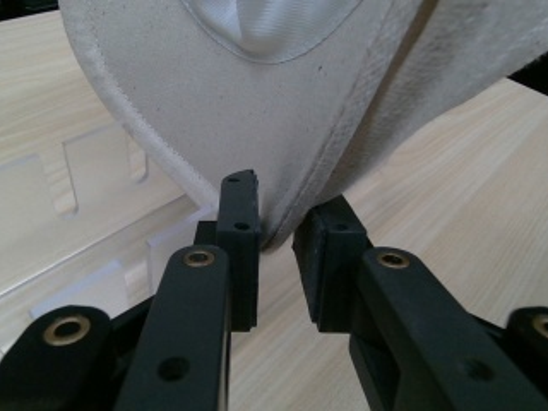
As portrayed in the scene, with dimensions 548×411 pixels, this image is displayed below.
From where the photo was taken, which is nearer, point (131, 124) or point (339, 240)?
point (339, 240)

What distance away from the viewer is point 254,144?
4.88 inches

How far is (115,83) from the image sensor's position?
14.9cm

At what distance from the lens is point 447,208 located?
254 millimetres

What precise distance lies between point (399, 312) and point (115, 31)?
14.4 centimetres

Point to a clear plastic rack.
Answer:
(17, 232)

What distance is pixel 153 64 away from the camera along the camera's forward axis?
14.4cm

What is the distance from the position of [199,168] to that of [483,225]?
19.7 cm

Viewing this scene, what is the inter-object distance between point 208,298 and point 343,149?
0.142 feet

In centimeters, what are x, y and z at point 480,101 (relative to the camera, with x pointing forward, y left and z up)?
(35.4, -19.0, 9.6)

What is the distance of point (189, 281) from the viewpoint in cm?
6.7

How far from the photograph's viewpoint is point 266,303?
189 mm

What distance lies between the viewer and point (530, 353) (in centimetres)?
5.8

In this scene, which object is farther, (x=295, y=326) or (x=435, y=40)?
(x=295, y=326)

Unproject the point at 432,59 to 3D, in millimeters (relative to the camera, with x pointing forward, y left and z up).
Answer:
(70, -29, 27)

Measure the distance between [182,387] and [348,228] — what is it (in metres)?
0.05

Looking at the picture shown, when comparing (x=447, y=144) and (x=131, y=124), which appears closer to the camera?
(x=131, y=124)

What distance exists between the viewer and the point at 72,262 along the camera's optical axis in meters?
0.19
